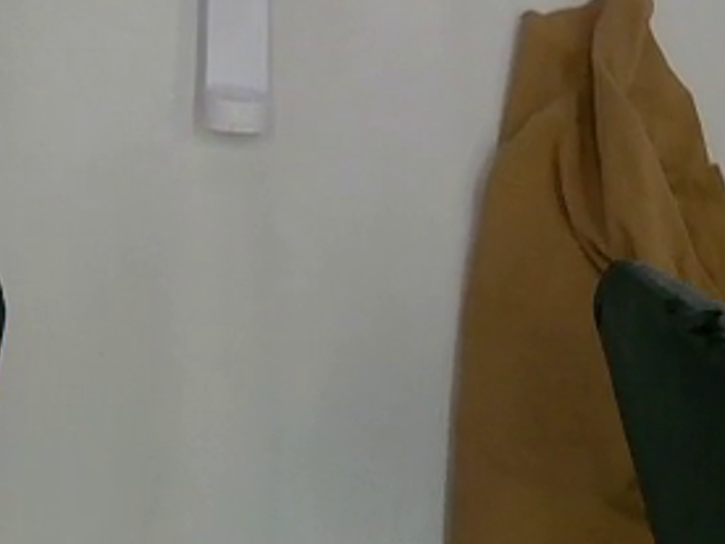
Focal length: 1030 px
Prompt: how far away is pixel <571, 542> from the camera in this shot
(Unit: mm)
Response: about 419 millimeters

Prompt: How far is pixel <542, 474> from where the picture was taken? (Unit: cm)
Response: about 42.8 centimeters

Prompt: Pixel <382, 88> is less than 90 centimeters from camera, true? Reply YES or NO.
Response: YES

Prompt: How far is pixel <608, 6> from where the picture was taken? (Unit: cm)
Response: about 50.7 centimeters

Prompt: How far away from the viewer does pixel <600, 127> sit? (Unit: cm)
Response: about 46.8 centimeters

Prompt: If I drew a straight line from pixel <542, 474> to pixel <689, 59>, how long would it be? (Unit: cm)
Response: about 24.0 centimeters

